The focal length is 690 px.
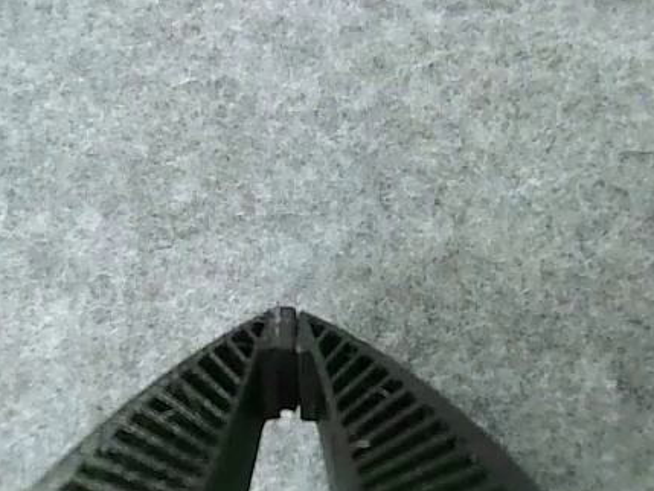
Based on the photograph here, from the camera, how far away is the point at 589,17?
0.13 meters

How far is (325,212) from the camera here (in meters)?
0.14

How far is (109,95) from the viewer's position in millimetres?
154

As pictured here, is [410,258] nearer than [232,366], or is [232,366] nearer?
[232,366]

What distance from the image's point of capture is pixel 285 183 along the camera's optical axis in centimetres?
14.4

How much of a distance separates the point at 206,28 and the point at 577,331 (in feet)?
0.33

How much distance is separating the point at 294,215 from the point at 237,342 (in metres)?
0.04

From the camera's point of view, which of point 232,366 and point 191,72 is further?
point 191,72

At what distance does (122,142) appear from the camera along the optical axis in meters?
0.15

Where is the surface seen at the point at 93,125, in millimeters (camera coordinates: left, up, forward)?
(52, 27, 154)

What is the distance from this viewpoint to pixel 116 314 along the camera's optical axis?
149 millimetres

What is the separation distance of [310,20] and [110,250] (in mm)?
66

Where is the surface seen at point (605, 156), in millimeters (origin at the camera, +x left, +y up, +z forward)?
(-53, 17, 132)

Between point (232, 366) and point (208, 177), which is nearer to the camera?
point (232, 366)

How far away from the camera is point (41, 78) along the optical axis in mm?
159

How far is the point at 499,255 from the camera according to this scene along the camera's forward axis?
0.14 metres

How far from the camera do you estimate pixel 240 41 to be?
149 mm

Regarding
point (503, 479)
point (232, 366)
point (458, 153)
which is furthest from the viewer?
point (458, 153)

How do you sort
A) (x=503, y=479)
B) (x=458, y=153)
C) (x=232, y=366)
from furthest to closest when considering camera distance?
(x=458, y=153) > (x=232, y=366) > (x=503, y=479)

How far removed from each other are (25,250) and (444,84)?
3.89 inches

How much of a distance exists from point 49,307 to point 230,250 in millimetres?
43

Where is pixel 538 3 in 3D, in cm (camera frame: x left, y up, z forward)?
(-4.2, 4.8, 13.6)

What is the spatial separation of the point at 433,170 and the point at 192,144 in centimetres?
5.2
